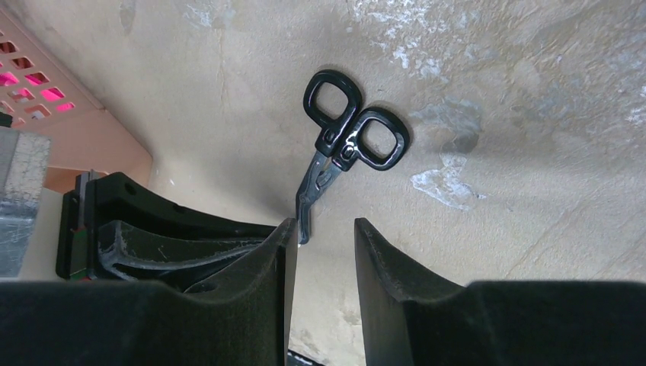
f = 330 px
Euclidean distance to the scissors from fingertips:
53 mm
